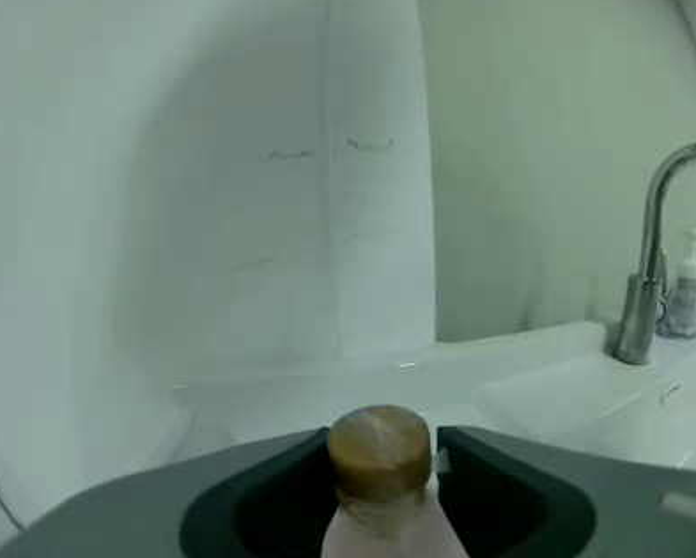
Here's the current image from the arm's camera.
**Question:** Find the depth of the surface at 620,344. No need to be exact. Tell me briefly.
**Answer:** That's 9 inches.

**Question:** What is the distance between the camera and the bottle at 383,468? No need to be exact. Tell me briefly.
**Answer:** Estimated at 2 inches.

